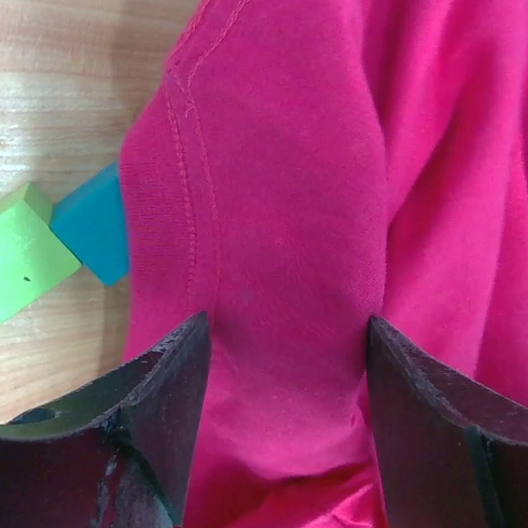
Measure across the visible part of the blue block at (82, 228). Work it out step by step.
Actual size ≈ 1.9 cm
Opposite edges: (55, 233), (125, 221)
Size in the image = √((125 - 55)² + (233 - 221)²) = 71 px
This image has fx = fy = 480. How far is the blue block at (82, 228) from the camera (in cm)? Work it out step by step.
Depth = focal length · actual size / size in the image = 480 · 1.9 / 71 = 12.8 cm
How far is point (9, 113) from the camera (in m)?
0.140
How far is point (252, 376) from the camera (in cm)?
15.1
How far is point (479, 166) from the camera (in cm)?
16.5
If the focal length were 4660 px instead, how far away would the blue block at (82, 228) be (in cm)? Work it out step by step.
Depth = focal length · actual size / size in the image = 4660 · 1.9 / 71 = 124.7 cm
